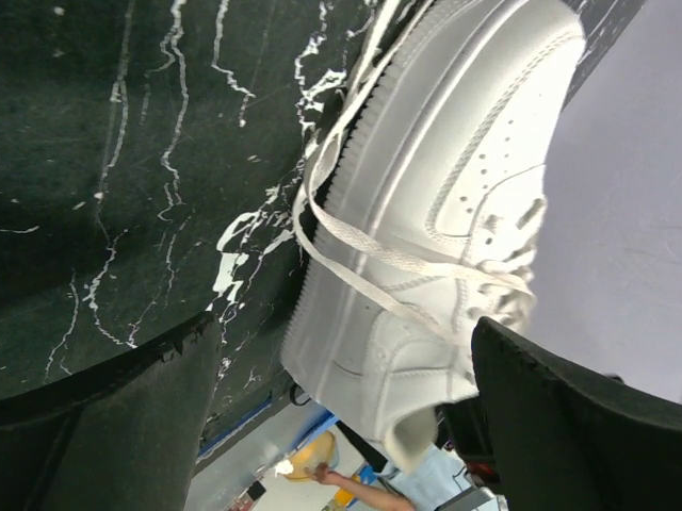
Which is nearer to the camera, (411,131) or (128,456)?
(128,456)

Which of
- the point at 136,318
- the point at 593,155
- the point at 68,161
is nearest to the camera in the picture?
the point at 68,161

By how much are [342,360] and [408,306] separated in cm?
5.8

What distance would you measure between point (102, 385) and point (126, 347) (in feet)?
0.36

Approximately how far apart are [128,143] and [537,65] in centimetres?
14.3

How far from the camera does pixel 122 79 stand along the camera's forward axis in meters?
0.10

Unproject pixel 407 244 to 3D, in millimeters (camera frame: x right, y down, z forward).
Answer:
(29, -5, 201)

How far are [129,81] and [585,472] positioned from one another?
12.1 cm

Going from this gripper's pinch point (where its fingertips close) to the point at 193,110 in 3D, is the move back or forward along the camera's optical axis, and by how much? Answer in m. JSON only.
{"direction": "back", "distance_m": 0.022}

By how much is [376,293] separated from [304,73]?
10.6cm

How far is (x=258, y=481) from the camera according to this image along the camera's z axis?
2.752 feet

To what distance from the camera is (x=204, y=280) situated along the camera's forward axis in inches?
7.70

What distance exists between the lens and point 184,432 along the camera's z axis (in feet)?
0.38

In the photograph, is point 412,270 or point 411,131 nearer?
point 411,131

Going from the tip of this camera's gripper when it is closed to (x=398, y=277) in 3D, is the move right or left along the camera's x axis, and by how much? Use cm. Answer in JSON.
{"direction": "right", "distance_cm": 2.5}

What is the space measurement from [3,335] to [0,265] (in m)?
0.03

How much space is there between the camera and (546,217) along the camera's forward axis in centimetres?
65.4

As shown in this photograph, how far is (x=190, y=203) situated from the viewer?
15.4 cm

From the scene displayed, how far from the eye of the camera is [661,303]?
1.987 feet

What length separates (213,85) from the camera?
12.6cm

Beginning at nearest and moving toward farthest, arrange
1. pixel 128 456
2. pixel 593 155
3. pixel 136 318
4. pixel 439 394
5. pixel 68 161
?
pixel 128 456 < pixel 68 161 < pixel 136 318 < pixel 439 394 < pixel 593 155

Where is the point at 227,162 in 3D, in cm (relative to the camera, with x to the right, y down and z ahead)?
(-3.7, -3.1, 15.4)

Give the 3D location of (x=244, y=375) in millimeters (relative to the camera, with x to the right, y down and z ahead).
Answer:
(-69, 86, 331)

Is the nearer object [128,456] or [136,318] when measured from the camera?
[128,456]

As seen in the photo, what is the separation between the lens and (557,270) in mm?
669

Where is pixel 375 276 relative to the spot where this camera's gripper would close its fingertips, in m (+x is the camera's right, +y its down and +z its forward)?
(0.015, -0.009, 0.066)

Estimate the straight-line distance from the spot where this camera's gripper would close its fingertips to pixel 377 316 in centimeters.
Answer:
8.3
